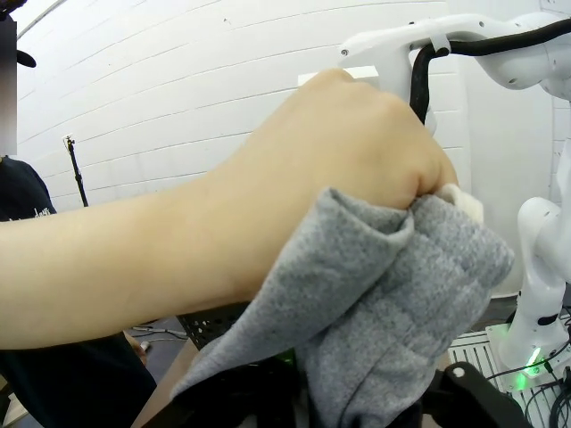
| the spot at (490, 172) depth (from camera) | 1.49 m. |
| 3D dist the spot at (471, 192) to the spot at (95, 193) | 2.46 m. |
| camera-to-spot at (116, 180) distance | 2.00 m. |
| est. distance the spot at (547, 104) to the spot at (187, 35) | 2.03 m. |
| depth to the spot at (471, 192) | 1.56 m. |
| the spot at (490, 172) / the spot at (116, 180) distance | 2.32 m. |
